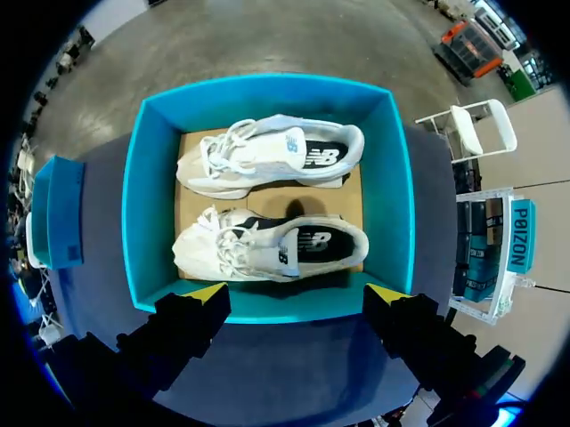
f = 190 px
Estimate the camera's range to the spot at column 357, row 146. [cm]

I'd say 21.3 centimetres.

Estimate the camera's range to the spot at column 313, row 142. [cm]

I'd say 28.5 centimetres.

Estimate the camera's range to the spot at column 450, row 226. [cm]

I'd say 37.4 centimetres.

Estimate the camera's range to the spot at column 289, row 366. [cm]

I'd say 31.8 centimetres.

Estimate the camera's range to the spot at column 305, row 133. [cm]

I'd say 27.0 centimetres.

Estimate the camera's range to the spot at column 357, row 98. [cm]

I'd say 23.0 centimetres.

